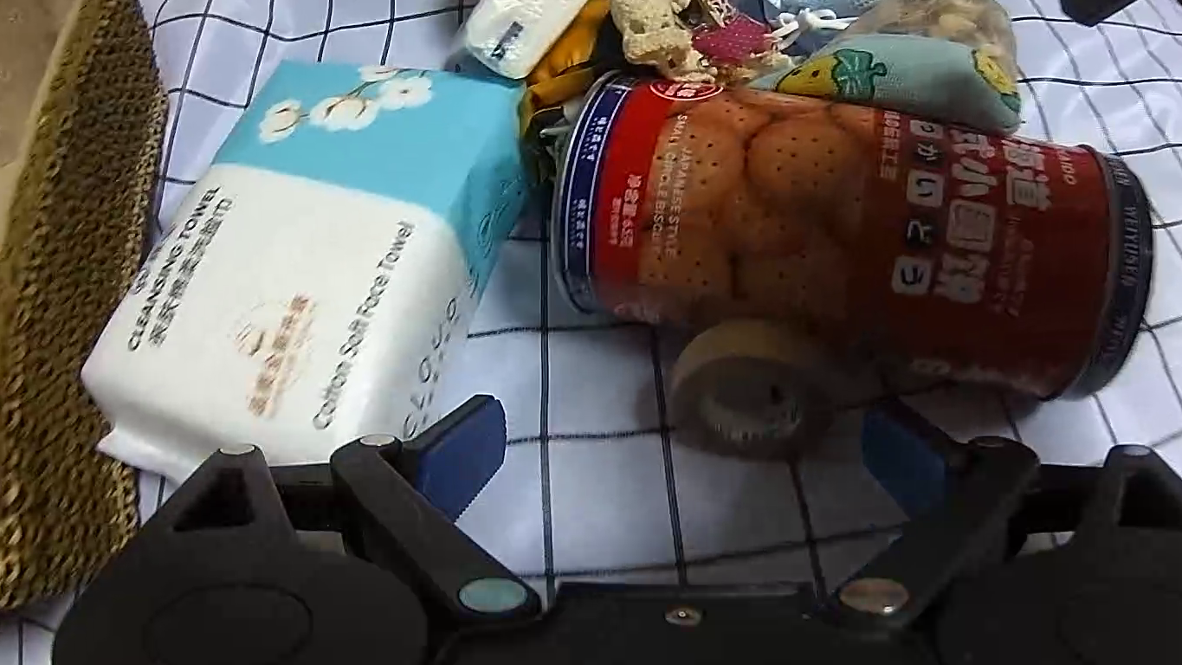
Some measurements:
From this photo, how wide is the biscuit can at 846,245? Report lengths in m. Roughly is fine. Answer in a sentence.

To grasp the biscuit can at 846,245, the gripper must open about 0.06 m.

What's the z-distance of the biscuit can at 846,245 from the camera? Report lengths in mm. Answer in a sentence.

The biscuit can at 846,245 lies at roughly 142 mm from the camera.

